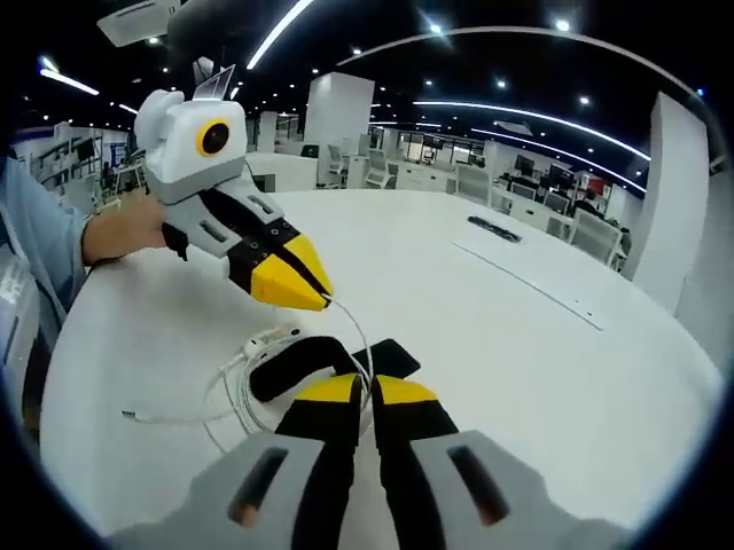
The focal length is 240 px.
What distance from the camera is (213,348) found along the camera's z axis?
0.480 feet

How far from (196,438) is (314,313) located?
0.457 feet

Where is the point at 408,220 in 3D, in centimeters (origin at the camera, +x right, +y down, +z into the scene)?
(9.0, -11.1, 49.7)

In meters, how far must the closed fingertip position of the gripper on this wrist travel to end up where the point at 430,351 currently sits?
0.066

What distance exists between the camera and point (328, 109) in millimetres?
3733

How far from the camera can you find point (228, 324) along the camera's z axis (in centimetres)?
17.2

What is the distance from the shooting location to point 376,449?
10.7cm

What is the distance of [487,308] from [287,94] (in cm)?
619.7

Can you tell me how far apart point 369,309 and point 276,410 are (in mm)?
122

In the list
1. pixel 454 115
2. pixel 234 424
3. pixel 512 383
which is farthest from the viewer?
pixel 454 115

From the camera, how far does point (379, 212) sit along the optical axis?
52.5 cm

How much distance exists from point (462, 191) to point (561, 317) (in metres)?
2.311

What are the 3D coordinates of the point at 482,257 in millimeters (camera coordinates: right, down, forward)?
(191, -26, 367)

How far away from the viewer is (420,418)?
0.073 m

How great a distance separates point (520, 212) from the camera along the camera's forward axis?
1.869 meters

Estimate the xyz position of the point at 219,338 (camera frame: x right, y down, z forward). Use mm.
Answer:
(-112, 50, 156)

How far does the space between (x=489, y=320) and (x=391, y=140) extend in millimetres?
5961

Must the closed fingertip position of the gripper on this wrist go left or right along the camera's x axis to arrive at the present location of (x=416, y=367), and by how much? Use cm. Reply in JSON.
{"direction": "right", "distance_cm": 2.5}

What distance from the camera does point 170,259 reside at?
23.9 cm

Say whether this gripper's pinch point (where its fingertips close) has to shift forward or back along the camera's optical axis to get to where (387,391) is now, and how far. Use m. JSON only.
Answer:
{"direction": "back", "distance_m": 0.031}

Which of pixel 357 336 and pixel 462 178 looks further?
pixel 462 178

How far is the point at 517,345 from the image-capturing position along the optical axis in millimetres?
193

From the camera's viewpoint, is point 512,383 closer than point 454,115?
Yes

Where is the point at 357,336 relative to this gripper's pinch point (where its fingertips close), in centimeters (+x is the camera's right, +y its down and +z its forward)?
(-1.8, -0.6, 5.8)

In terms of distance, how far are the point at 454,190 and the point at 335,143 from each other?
277.4 cm

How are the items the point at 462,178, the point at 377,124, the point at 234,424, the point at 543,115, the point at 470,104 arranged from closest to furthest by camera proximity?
the point at 234,424 → the point at 462,178 → the point at 543,115 → the point at 470,104 → the point at 377,124
